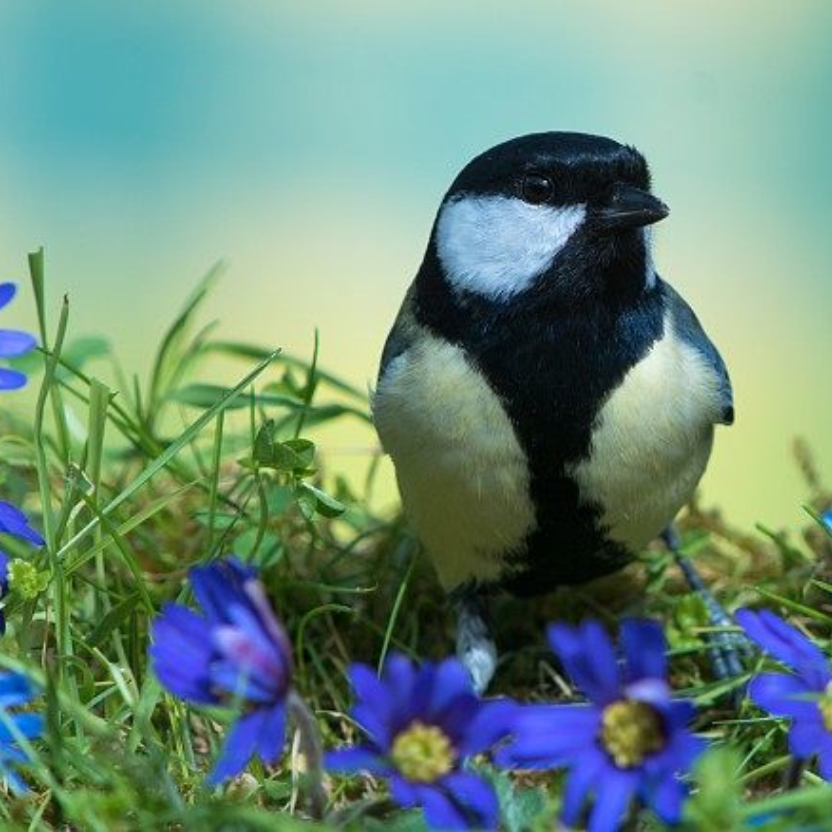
**How wide does the hand have to open to take the great tit bird?**
Somewhere near 5.7 centimetres.

**Please tell me the depth of the great tit bird as seen from the camera.**
That's 40.3 centimetres.

